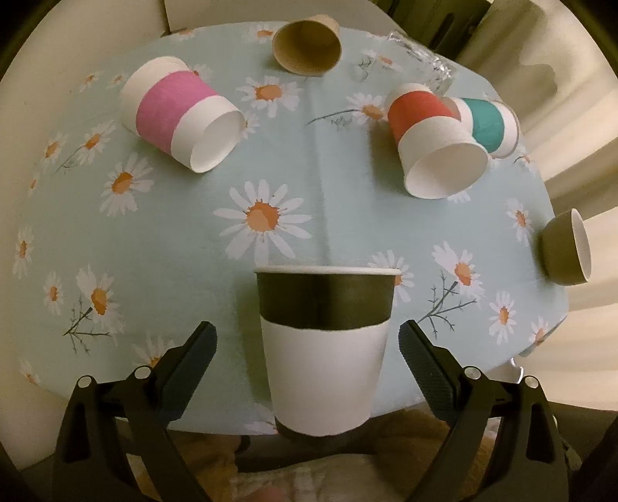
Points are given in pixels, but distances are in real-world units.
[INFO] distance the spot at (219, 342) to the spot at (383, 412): 13.0 centimeters
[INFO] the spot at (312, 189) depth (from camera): 17.4 centimeters
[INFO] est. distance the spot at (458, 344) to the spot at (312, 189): 17.6 centimeters
